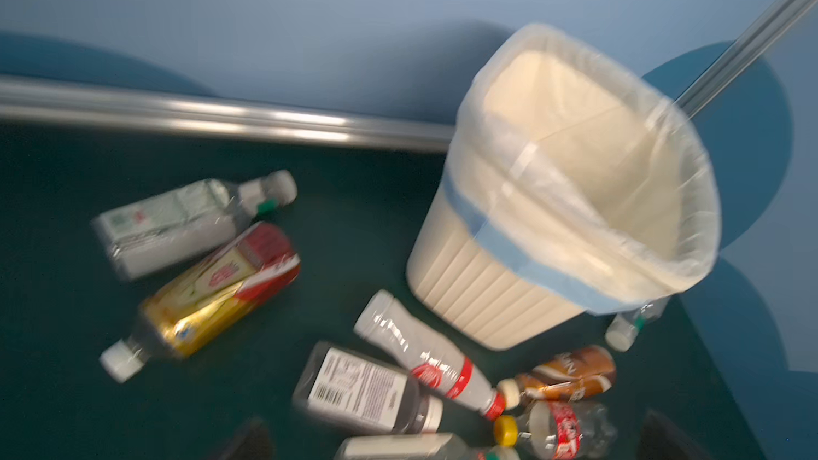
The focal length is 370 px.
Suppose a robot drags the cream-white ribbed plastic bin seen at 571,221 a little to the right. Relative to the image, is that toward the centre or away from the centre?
away from the centre
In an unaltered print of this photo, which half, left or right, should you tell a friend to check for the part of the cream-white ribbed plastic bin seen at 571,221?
right
